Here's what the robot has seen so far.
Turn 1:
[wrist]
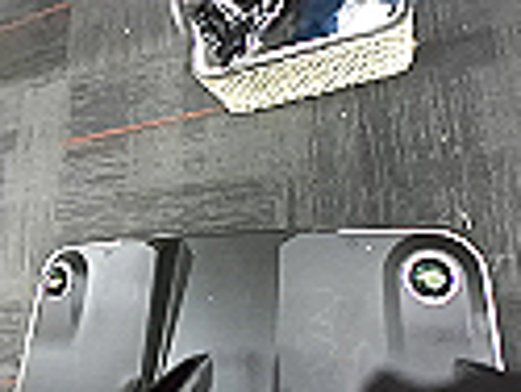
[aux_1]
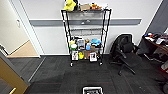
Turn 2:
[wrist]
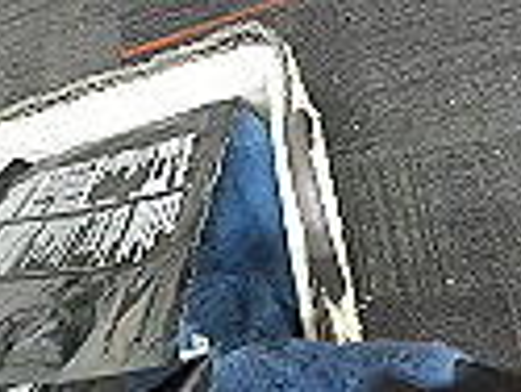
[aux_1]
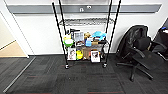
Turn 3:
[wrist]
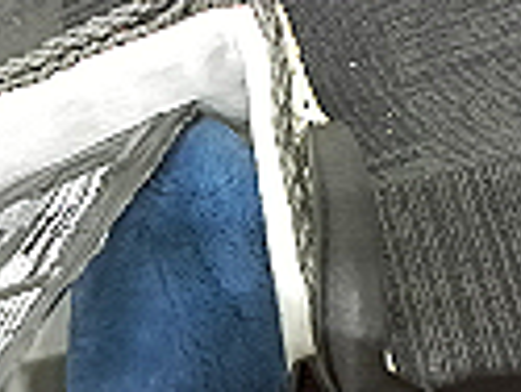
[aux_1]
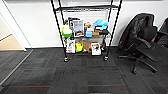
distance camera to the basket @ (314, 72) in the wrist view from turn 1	0.672 metres
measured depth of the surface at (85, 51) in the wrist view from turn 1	1.054 metres
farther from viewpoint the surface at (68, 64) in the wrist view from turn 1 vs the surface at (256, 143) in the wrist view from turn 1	The surface at (68, 64) in the wrist view from turn 1
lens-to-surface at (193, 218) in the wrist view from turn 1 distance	0.826 metres
